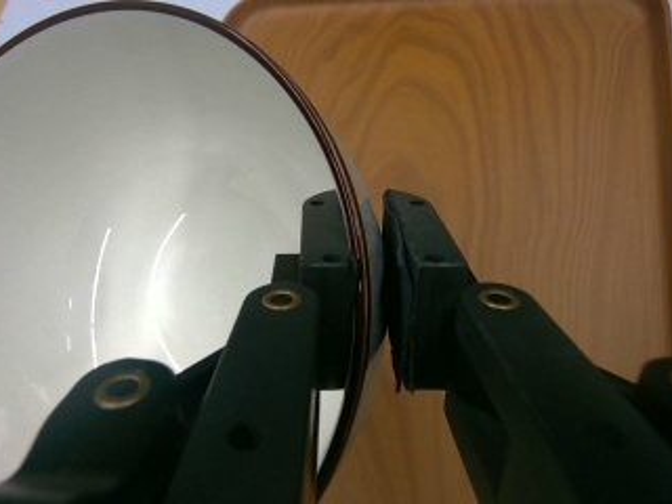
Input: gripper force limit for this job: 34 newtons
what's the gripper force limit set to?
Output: 34 newtons
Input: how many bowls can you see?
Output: just one
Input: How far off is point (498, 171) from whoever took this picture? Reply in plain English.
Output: Estimated at 24.7 cm.
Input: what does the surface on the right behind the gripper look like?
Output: it's a brown wood-grain tray with a raised edge.
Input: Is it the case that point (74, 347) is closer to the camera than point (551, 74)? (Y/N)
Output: Y.
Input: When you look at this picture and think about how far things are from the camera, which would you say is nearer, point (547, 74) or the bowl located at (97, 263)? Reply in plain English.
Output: The closer one is the bowl located at (97, 263).
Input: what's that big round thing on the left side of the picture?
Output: it's a shiny white bowl with a dark brown rim.
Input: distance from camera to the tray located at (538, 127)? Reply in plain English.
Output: 25.1 cm, roughly.
